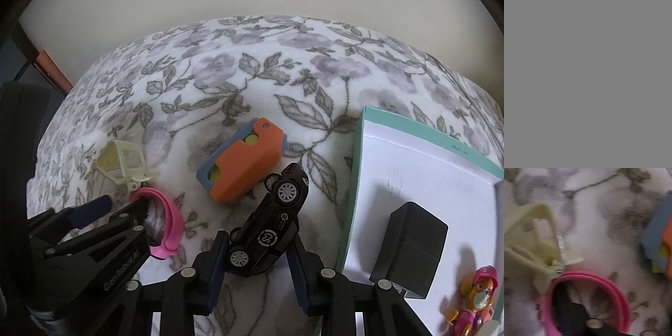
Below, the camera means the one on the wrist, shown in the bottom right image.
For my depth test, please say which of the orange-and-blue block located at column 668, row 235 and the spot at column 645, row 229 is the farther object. The spot at column 645, row 229, by depth.
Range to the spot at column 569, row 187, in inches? Its depth is about 5.9 inches.
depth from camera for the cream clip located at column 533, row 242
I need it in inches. That's 5.0 inches.
